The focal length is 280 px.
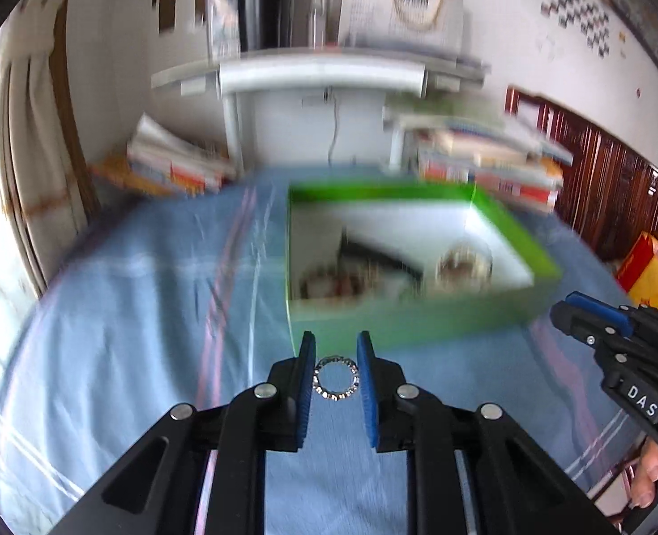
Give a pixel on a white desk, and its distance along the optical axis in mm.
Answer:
(321, 75), 264 mm

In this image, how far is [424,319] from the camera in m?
0.212

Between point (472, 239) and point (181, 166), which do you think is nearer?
point (472, 239)

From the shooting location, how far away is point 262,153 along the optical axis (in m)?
0.601

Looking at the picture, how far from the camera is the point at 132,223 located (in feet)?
1.373

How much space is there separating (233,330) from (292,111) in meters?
0.496

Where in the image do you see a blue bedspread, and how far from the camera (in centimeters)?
(124, 325), 25.5 centimeters

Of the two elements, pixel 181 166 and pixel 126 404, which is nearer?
pixel 126 404

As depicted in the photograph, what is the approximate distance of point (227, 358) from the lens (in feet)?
0.776

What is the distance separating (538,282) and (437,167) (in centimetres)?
28.9

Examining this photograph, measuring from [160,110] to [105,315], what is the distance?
49.1cm

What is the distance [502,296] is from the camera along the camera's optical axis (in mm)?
208

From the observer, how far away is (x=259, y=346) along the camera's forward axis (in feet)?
0.815

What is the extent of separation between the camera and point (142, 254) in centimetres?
34.7

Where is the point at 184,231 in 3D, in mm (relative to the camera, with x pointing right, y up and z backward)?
(-231, 58, -394)

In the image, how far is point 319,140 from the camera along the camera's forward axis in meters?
0.595

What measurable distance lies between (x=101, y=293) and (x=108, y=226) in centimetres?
22.0

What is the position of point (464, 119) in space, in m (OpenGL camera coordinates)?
(0.204, 0.224, -0.335)

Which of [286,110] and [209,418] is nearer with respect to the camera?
[209,418]
